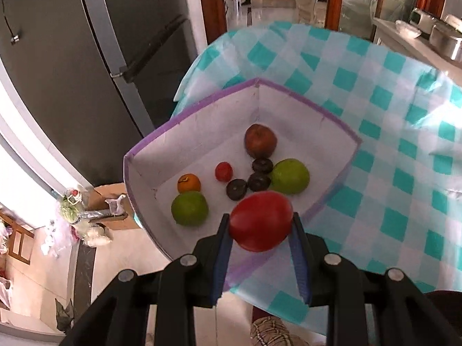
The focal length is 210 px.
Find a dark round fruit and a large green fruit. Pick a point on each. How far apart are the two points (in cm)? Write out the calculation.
Dark round fruit: pixel (259, 181), depth ≈ 35.8 cm
Large green fruit: pixel (290, 176), depth ≈ 34.0 cm
Difference across the image ≈ 5.0 cm
Depth difference = 35.8 − 34.0 = 1.8 cm
Distance = √(difference across the image² + depth difference²) = √(5.0² + 1.8²) = 5.3 cm
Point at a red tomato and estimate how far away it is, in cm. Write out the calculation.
Position in the image: (261, 218)
Edge pixels: (238, 244), (285, 197)
Size in pixels = √((285 − 238)² + (244 − 197)²) = 66 px
Physical size ≈ 3.6 cm
Distance from the camera = focal length × physical size ÷ size in pixels = 210 × 3.6 ÷ 66 = 11.5 cm
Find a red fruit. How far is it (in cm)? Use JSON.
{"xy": [223, 172], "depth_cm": 37.6}
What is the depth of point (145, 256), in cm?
94.5
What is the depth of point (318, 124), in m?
0.370
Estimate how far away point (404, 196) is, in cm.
36.9
